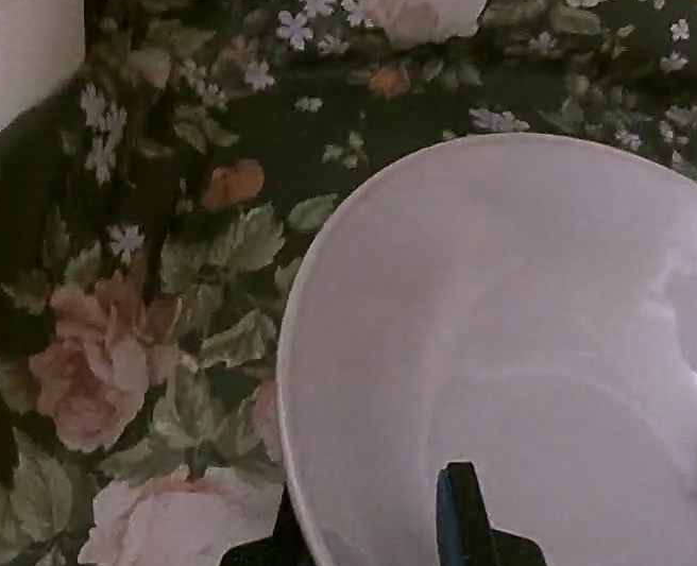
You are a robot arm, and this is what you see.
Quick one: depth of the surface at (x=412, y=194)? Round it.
0.14 metres, roughly.

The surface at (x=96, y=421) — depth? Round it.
About 0.17 metres.

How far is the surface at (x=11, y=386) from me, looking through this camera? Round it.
Looks like 0.15 metres.

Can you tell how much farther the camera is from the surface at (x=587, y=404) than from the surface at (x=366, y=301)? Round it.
0.03 metres more distance.

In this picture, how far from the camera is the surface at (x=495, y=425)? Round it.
The surface at (x=495, y=425) sits about 0.15 metres away.

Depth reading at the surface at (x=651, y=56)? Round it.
The depth is 0.27 metres.

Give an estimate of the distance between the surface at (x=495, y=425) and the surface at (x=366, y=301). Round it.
About 0.05 metres, straight-line.

